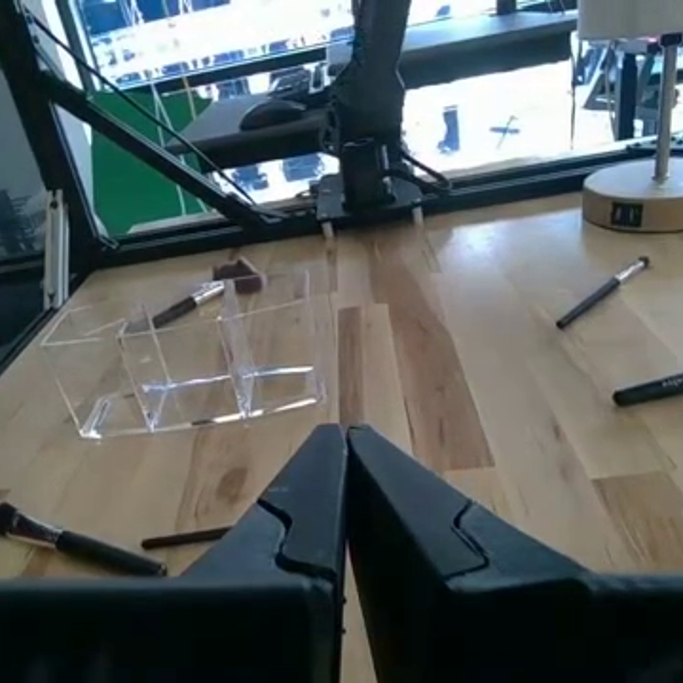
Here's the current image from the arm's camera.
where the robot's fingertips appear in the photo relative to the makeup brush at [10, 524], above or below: above
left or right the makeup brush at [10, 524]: left
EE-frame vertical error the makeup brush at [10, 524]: down by 17.6 centimetres
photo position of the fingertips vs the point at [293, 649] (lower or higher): higher
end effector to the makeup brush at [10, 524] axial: 20.9 centimetres
